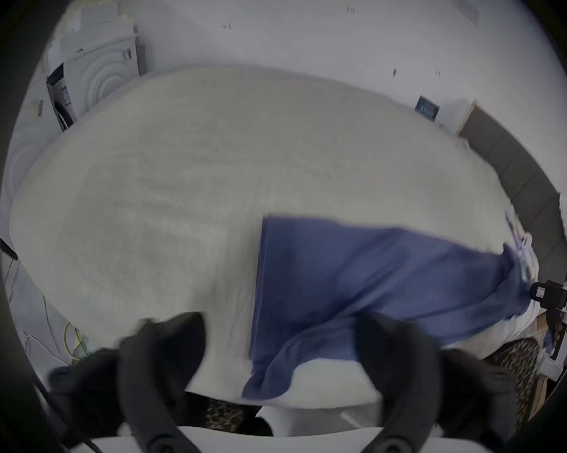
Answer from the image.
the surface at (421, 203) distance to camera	27.1 centimetres
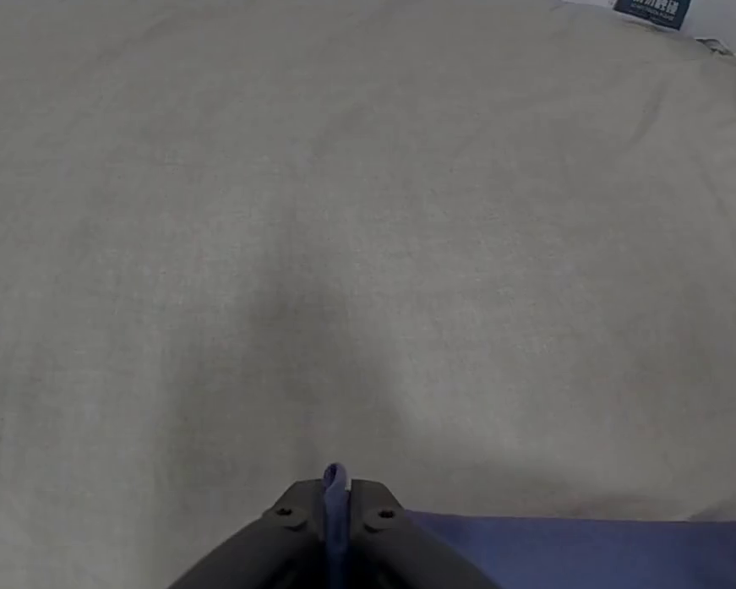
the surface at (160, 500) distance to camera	17.6 centimetres
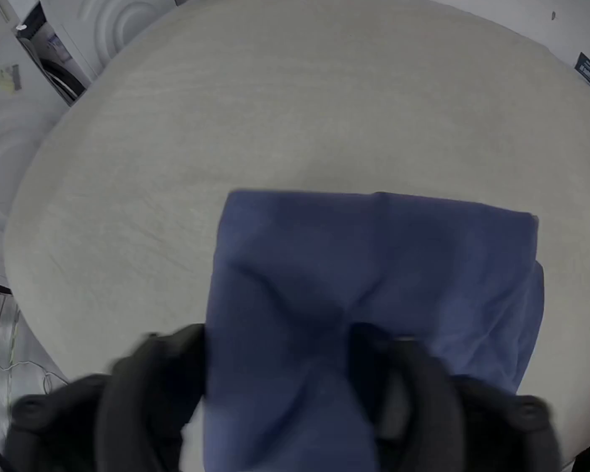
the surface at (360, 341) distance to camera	10.2 centimetres
